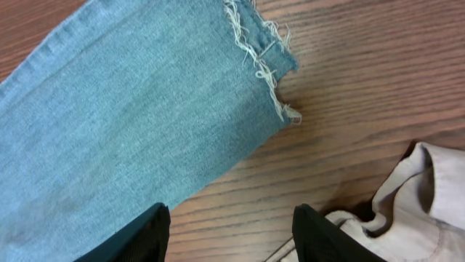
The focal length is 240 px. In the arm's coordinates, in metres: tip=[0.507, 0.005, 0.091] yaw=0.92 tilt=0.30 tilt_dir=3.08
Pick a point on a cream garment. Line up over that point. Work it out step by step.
Cream garment: pixel (417, 225)
Going straight down, the gripper lands at: (251, 152)
Error right in the picture: about 0.106 m
Error up in the picture: about -0.031 m
Picture right, in the arm's axes = (cos(yaw), sin(yaw)) = (cos(0.92), sin(0.92)) = (0.606, 0.796)
Picture up, in the arm's axes = (-sin(yaw), cos(yaw)) = (-0.796, 0.606)
Move = error right * picture right + error up * picture up = 0.106 * (0.606, 0.796) + (-0.031) * (-0.796, 0.606) = (0.089, 0.066) m
Target = tip + move = (0.507, 0.005) + (0.089, 0.066) = (0.596, 0.071) m
Length of the move = sqrt(0.089^2 + 0.066^2) = 0.111 m
Lined up before the move (within 0.02 m)? 0.111 >= 0.02, so no
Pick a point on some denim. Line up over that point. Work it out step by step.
Denim: pixel (138, 104)
Going straight down, the gripper lands at: (251, 152)
Error right in the picture: about -0.096 m
Error up in the picture: about 0.036 m
Picture right, in the arm's axes = (cos(yaw), sin(yaw)) = (cos(0.92), sin(0.92)) = (0.606, 0.796)
Picture up, in the arm's axes = (-sin(yaw), cos(yaw)) = (-0.796, 0.606)
Move = error right * picture right + error up * picture up = -0.096 * (0.606, 0.796) + 0.036 * (-0.796, 0.606) = (-0.087, -0.055) m
Target = tip + move = (0.507, 0.005) + (-0.087, -0.055) = (0.420, -0.050) m
Length of the move = sqrt((-0.087)^2 + (-0.055)^2) = 0.103 m
Lined up before the move (within 0.02 m)? 0.103 >= 0.02, so no
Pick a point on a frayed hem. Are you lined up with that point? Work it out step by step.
Frayed hem: pixel (264, 73)
Going straight down, the gripper lands at: (251, 152)
Error right in the picture: about 0.008 m
Error up in the picture: about 0.060 m
Picture right, in the arm's axes = (cos(yaw), sin(yaw)) = (cos(0.92), sin(0.92)) = (0.606, 0.796)
Picture up, in the arm's axes = (-sin(yaw), cos(yaw)) = (-0.796, 0.606)
Move = error right * picture right + error up * picture up = 0.008 * (0.606, 0.796) + 0.060 * (-0.796, 0.606) = (-0.043, 0.043) m
Target = tip + move = (0.507, 0.005) + (-0.043, 0.043) = (0.464, 0.048) m
Length of the move = sqrt((-0.043)^2 + 0.043^2) = 0.061 m
Lined up (within 0.02 m)? 0.061 >= 0.02, so no
